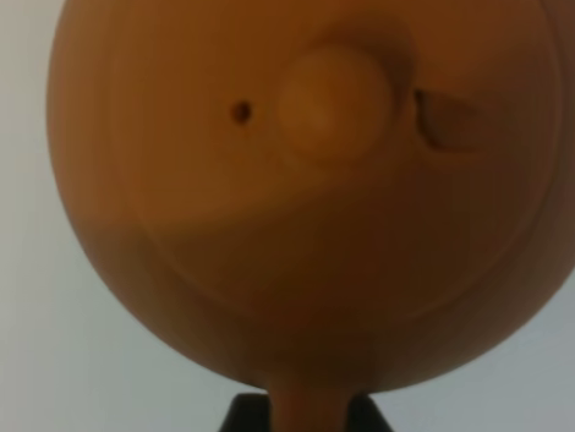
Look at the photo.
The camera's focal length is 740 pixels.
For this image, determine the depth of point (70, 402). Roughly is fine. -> Somewhere near 13 inches.
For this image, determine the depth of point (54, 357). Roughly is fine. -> Somewhere near 13 inches.
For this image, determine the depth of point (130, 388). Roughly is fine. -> Somewhere near 13 inches.
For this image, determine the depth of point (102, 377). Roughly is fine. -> Somewhere near 13 inches.
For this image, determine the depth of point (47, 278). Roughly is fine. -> Somewhere near 13 inches.
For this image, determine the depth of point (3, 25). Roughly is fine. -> Somewhere near 14 inches.
